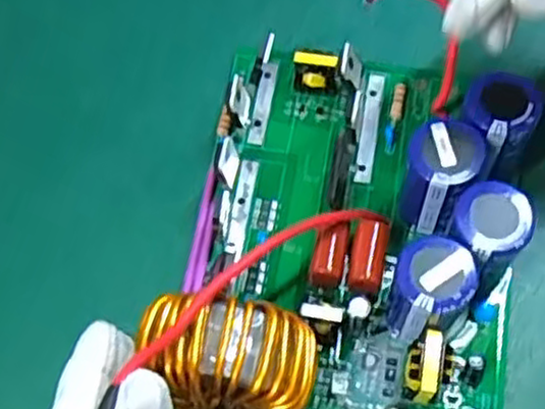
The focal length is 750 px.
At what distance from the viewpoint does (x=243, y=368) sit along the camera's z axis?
25.0 centimetres

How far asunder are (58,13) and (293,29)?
11.8 centimetres

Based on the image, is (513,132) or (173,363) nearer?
(173,363)

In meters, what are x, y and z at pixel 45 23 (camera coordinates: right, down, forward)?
(-0.112, -0.089, 0.384)

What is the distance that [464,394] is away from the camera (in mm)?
294

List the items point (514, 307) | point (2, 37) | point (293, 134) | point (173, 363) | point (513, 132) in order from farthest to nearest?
1. point (2, 37)
2. point (293, 134)
3. point (514, 307)
4. point (513, 132)
5. point (173, 363)

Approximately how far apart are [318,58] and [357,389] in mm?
147

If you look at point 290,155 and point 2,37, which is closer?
point 290,155

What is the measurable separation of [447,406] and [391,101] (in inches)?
5.51

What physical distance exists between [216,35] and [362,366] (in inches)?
6.98

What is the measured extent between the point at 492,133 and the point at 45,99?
213 millimetres

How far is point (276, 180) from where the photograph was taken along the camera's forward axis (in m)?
0.337

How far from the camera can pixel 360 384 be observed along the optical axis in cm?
29.9

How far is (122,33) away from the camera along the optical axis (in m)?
0.374

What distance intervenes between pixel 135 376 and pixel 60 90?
0.655 feet

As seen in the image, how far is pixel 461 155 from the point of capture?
0.282 meters

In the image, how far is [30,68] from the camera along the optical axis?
1.239 feet

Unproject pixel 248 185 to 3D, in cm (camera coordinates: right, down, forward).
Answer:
(-1.1, -0.8, 33.8)

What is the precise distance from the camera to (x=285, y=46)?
0.370 metres

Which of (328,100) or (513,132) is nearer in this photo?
(513,132)

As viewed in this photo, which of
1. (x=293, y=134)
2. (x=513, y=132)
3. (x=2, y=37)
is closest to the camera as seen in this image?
(x=513, y=132)

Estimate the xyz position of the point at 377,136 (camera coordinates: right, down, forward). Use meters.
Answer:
(0.048, -0.031, 0.344)

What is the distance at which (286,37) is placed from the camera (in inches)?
14.69
